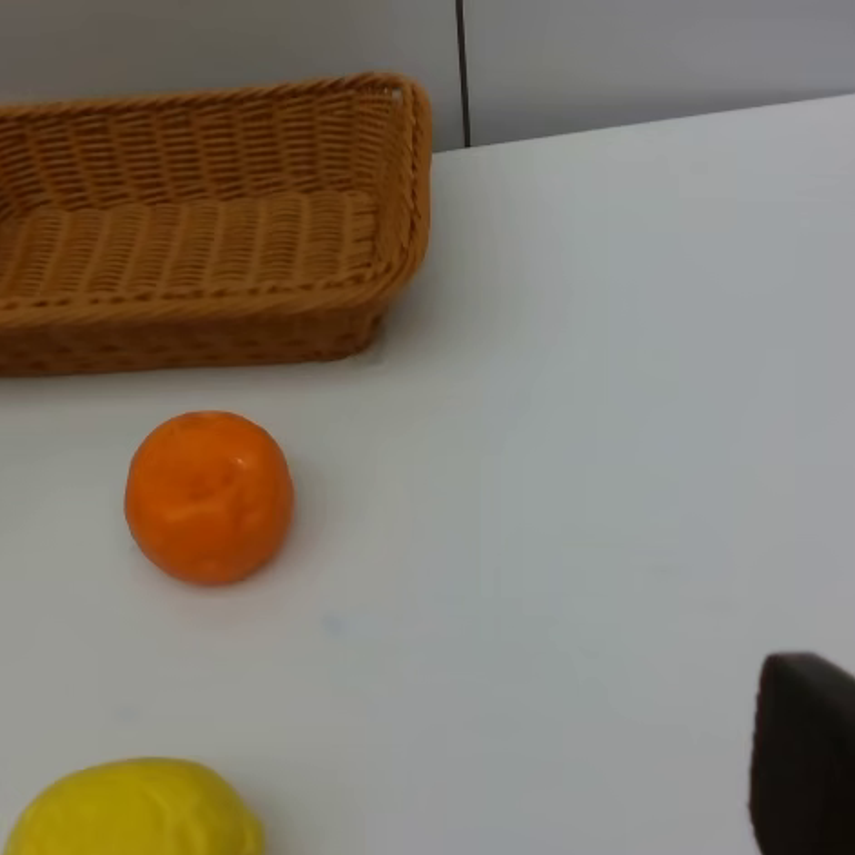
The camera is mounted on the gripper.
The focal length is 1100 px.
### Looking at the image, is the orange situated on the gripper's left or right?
For the orange, it's left.

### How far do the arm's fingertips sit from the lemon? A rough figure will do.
About 250mm.

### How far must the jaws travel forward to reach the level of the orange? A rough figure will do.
303mm along the approach axis.

